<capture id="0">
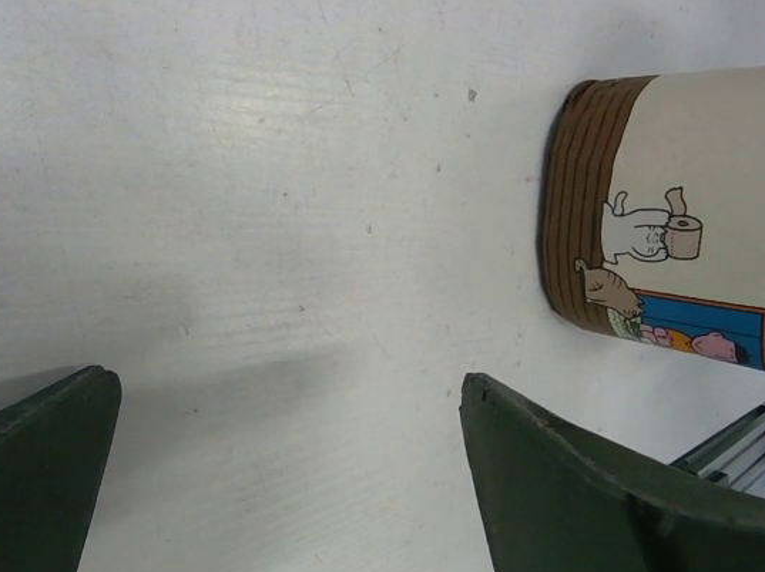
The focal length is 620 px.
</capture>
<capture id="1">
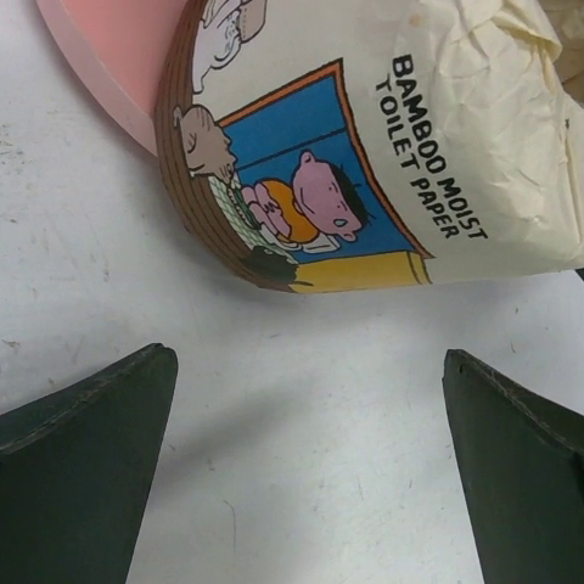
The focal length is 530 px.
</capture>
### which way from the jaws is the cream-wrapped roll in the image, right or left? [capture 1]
right

